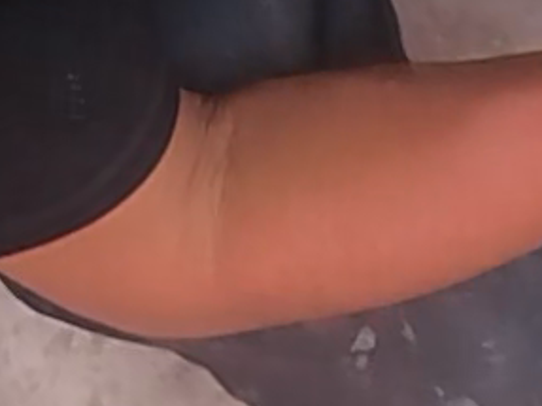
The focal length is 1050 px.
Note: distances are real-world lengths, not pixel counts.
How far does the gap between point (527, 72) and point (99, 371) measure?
60.6 centimetres

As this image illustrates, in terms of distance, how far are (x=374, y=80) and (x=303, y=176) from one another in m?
0.041

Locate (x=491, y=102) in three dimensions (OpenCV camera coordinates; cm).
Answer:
(6.6, -3.0, 30.8)

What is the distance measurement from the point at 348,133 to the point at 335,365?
0.092 metres

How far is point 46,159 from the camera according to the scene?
28.1 centimetres

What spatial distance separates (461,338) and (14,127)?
6.57 inches

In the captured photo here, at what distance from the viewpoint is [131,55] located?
296 mm

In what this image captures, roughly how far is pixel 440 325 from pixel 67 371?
54.6 centimetres

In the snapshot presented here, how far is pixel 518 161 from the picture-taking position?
0.993 feet

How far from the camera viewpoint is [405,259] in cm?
31.3

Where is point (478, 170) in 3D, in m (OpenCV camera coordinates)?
(0.061, -0.009, 0.305)

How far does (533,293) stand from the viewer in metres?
0.366

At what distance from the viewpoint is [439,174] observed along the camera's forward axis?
12.07 inches

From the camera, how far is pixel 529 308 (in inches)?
14.34

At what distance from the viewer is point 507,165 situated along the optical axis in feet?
0.995

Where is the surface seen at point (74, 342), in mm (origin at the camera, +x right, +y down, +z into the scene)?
(-152, 109, 858)

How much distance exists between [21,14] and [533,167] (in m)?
0.147

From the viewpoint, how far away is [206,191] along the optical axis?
1.052 feet
